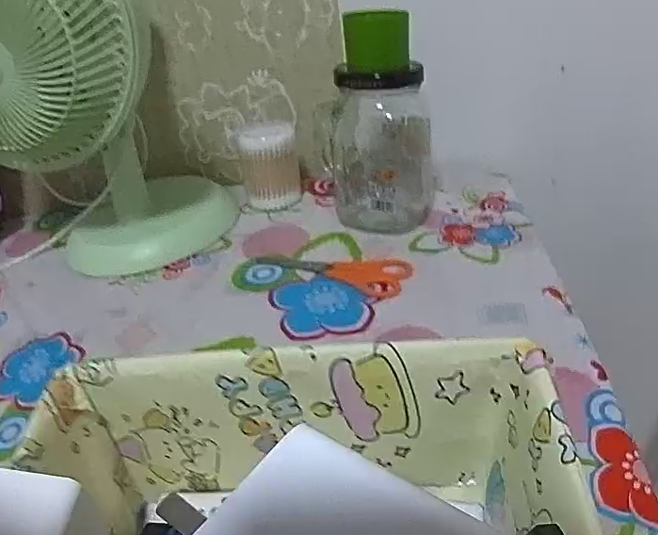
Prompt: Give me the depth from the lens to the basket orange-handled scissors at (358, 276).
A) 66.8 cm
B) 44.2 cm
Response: B

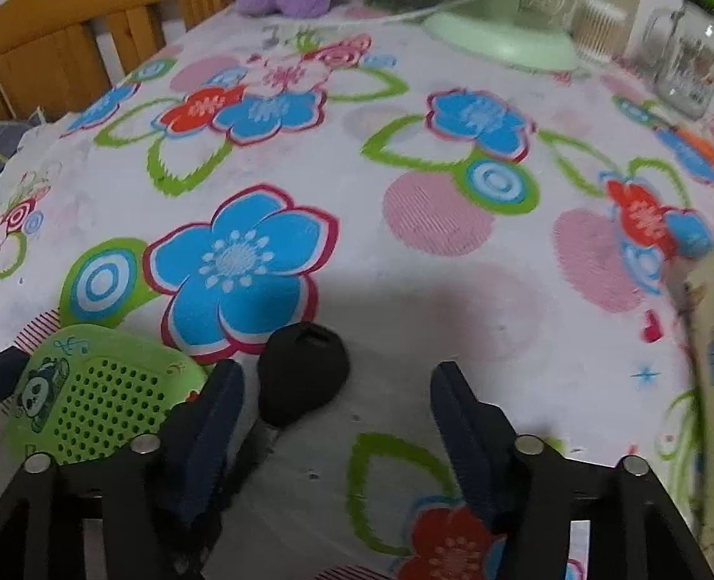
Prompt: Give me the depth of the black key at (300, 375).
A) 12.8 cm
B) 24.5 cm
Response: A

